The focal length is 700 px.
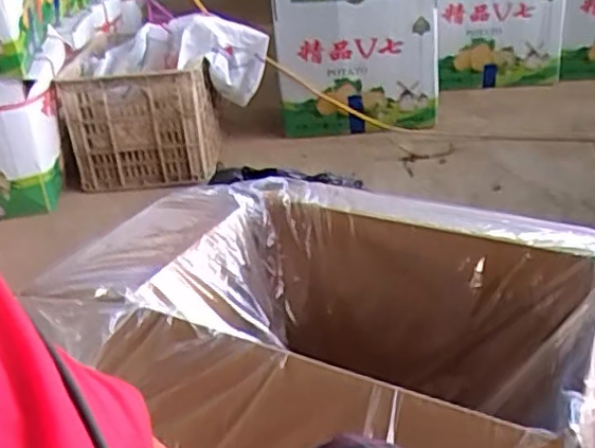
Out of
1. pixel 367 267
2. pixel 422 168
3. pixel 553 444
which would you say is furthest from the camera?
pixel 422 168

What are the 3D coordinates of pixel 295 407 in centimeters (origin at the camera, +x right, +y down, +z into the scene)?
(-0.1, 15.8, 61.3)

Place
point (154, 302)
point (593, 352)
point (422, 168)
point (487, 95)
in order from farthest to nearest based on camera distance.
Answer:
point (487, 95) > point (422, 168) > point (154, 302) > point (593, 352)

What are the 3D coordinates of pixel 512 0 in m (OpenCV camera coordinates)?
(0.647, -0.671, 2.065)

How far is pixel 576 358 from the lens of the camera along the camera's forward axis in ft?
2.059

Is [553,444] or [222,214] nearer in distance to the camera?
[553,444]

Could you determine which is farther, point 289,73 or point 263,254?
point 289,73

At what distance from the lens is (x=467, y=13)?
2055mm

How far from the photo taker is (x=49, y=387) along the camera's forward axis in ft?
0.805

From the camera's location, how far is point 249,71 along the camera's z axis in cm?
186.0

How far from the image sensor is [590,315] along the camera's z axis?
68.4 centimetres

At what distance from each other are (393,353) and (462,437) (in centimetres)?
36.5

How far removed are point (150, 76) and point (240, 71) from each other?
258 mm

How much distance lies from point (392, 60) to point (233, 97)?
1.445ft

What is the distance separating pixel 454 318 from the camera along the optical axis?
33.50 inches

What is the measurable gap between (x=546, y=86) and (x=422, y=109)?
0.500 m

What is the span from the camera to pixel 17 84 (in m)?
1.575

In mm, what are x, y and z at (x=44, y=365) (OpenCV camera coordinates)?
(-86, 49, 246)

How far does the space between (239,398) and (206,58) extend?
1371 millimetres

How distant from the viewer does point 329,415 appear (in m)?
0.600

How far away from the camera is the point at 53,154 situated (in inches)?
67.71

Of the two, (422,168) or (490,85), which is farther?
(490,85)

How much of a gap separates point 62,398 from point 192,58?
5.213 ft
